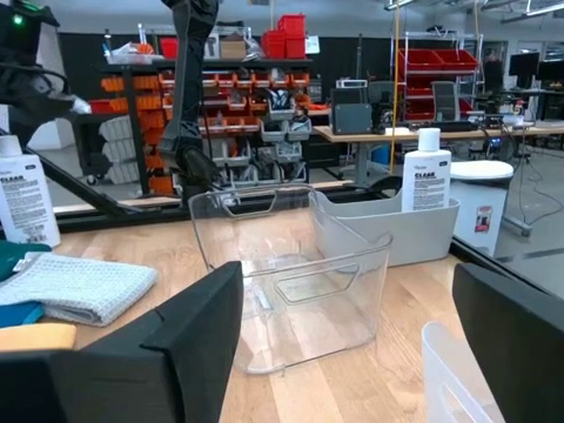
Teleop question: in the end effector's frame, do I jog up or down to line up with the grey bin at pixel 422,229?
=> down
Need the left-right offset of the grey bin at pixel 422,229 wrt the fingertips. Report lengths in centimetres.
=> right by 13.5
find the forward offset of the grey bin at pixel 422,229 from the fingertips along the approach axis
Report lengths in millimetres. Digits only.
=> 394
